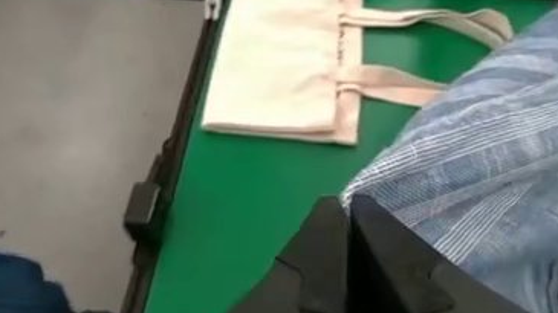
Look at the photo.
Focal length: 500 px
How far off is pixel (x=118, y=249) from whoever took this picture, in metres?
Pixel (x=118, y=249) sits about 1.47 meters away.

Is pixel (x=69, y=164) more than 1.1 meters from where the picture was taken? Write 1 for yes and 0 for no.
1

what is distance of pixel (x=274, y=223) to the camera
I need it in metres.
It's 0.52 meters away.

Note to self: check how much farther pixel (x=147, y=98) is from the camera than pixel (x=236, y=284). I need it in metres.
Pixel (x=147, y=98) is farther by 1.29 meters.

